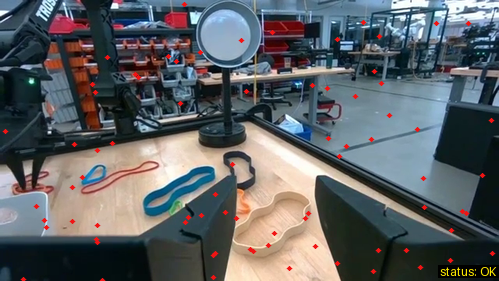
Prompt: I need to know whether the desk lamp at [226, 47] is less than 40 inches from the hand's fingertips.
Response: Yes.

